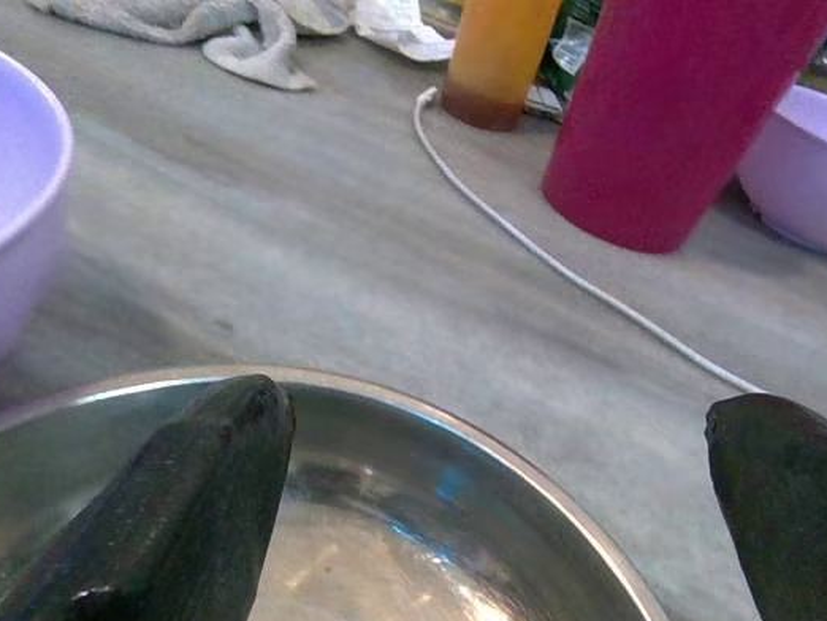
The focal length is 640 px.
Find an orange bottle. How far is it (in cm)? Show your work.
Position in the image: (504, 32)
Opposite edges: (455, 47), (536, 68)
Apparent size = √((536 − 455)² + (68 − 47)²) = 84 px
True size ≈ 4.8 cm
Depth = focal length × true size / apparent size = 640 × 4.8 / 84 = 36.6 cm
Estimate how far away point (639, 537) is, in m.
0.181
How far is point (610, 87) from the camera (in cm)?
29.0
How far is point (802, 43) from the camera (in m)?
0.256
